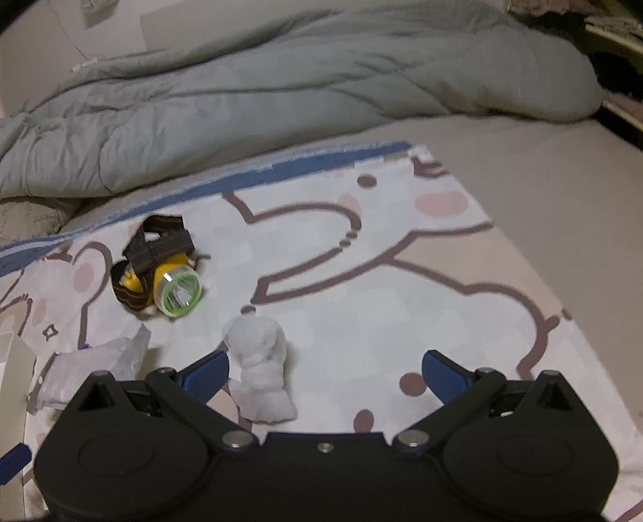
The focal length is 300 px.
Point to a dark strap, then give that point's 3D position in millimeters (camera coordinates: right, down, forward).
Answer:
[159,250], at (-159, -28, 252)

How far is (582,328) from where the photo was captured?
192 mm

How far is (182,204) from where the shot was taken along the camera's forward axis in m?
0.344

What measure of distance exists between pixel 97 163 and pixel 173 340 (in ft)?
1.420

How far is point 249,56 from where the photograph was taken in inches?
18.91

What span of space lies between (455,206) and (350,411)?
0.248 metres

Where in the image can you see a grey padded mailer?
(93,370)

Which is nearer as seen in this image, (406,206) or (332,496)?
(332,496)

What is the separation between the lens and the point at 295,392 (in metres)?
0.204

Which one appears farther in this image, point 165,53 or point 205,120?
point 165,53

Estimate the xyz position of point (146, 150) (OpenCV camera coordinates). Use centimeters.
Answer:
(-32.5, -23.2, 42.9)

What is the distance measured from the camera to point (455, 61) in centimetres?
47.4

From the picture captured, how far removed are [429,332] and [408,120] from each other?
0.473m

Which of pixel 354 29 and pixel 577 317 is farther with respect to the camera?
pixel 354 29

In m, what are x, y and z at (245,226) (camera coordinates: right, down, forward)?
(-0.091, -0.060, 0.321)

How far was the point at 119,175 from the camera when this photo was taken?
1.421 ft

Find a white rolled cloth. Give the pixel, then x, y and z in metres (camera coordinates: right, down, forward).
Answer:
(261,370), at (-0.043, 0.058, 0.185)

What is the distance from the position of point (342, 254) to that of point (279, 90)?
371mm

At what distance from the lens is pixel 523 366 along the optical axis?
189 millimetres

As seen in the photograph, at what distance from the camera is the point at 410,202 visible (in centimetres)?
32.9
